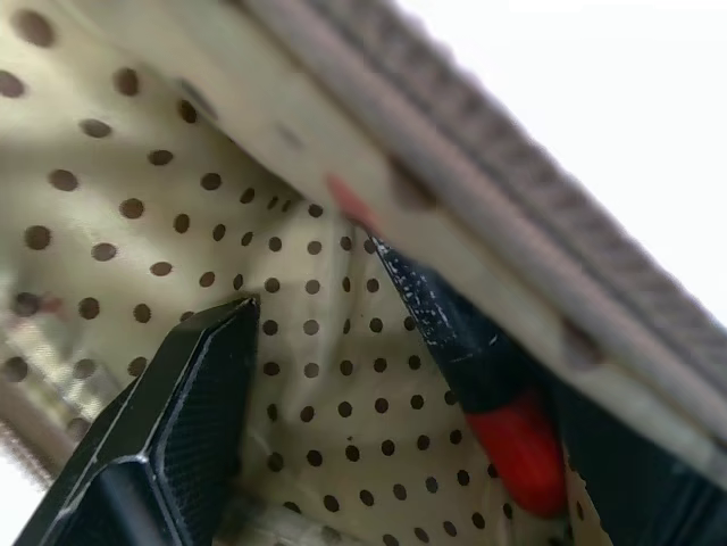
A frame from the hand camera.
Operator: Please verify whether the lens is less than 200 millimeters from pixel (461, 505).
Robot: yep
Operator: For pixel (474, 364) and pixel (177, 519), how much farther from the camera is the first in millimeters?
Robot: 27 millimeters
Operator: Checking: how far is pixel (403, 446) from my camera right now in millimeters?
Robot: 98 millimeters
Operator: Please determine whether pixel (35, 173) is closer to the camera than pixel (482, 444).
Robot: yep
Operator: Need depth of pixel (391, 503) from the camera. (Unit: millimeters)
Robot: 96 millimeters
Operator: Calculate the distance from pixel (482, 444) to pixel (474, 364). (Unit: millimeters)
Robot: 19 millimeters
